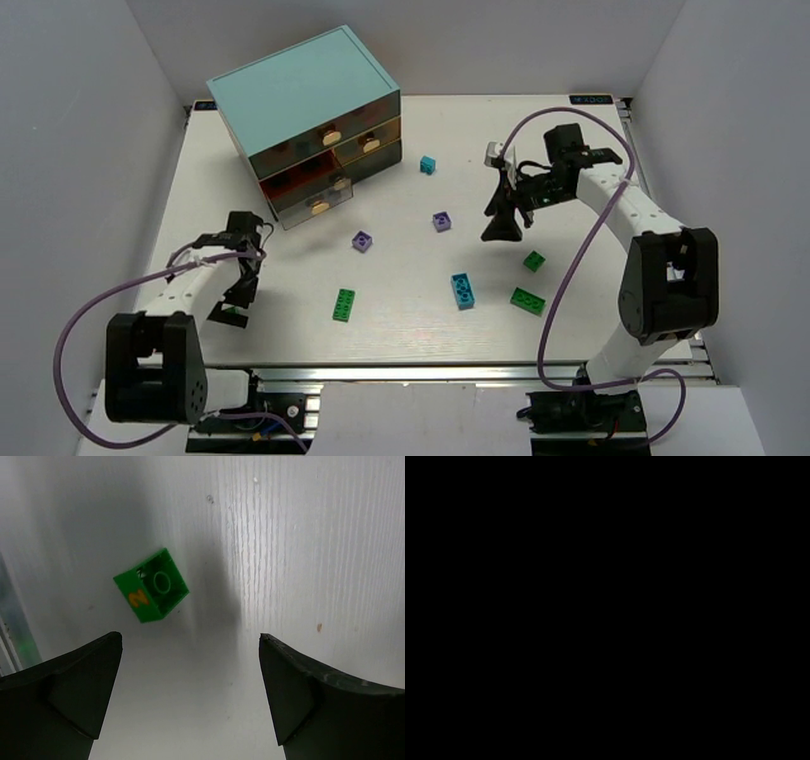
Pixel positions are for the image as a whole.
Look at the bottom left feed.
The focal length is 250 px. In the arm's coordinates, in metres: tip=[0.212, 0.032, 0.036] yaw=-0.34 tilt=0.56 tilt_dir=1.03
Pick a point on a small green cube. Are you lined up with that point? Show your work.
Small green cube: at (152, 593)
Going straight down, the gripper lands at: (185, 620)
Gap right in the picture ≈ -0.019 m
Gap up in the picture ≈ 0.028 m
Picture right, in the arm's axes = (cos(yaw), sin(yaw)) = (cos(-0.34), sin(-0.34)) = (0.943, -0.333)
Picture up, in the arm's axes = (-sin(yaw), cos(yaw)) = (0.333, 0.943)
Move = gap right × picture right + gap up × picture up = -0.019 × (0.943, -0.333) + 0.028 × (0.333, 0.943) = (-0.009, 0.033) m
Goal = tip + move = (0.212, 0.032) + (-0.009, 0.033) = (0.203, 0.065) m
Length of the move = √((-0.009)² + 0.033²) = 0.034 m
Lined up (within 0.02 m)? 0.034 ≥ 0.02, so no
